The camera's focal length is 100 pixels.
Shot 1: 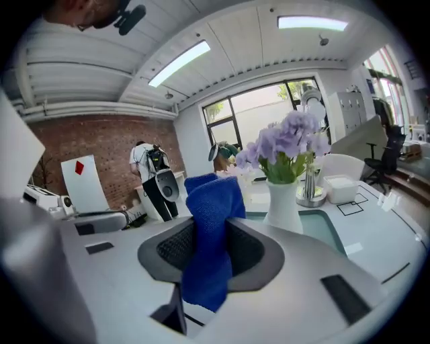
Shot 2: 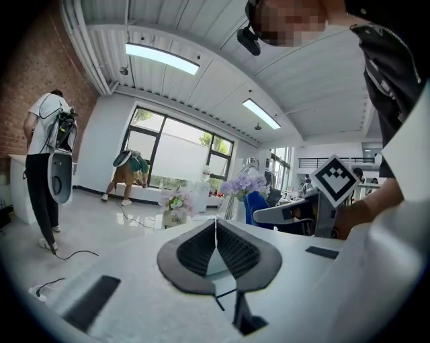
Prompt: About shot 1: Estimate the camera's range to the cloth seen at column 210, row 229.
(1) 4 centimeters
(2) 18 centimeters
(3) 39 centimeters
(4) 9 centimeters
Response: 4

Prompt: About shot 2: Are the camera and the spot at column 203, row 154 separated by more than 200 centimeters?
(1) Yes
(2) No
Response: 1

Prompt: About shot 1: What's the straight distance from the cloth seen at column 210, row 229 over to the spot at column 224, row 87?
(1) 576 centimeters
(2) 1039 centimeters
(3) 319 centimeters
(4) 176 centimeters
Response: 3

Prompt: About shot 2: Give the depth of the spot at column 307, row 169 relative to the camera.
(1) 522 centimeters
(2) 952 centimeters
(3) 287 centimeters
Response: 1

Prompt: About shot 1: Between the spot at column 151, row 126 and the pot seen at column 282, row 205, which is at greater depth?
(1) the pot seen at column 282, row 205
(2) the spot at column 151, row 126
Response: 2

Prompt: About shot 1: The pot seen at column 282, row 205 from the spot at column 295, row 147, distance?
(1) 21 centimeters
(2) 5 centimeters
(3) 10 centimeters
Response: 3

